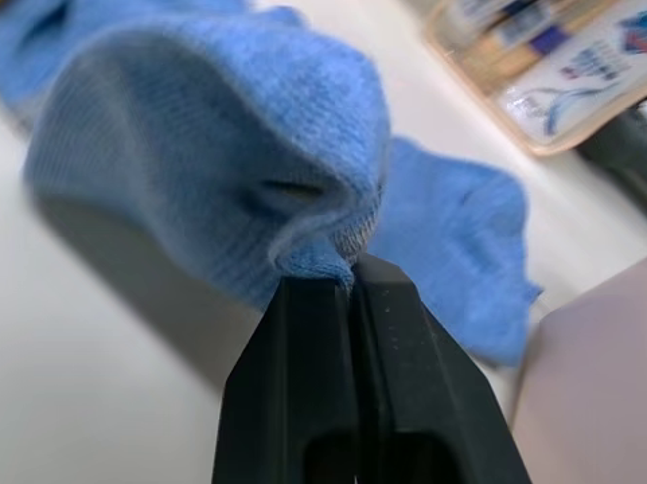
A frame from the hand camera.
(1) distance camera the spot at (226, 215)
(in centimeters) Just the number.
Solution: 9.9
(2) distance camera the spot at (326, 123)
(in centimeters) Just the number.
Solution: 6.9
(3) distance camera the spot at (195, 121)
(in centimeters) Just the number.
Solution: 8.5
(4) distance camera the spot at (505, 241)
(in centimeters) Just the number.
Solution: 22.9
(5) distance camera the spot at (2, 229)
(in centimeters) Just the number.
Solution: 11.4
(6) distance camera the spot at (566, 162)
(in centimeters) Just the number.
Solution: 36.1
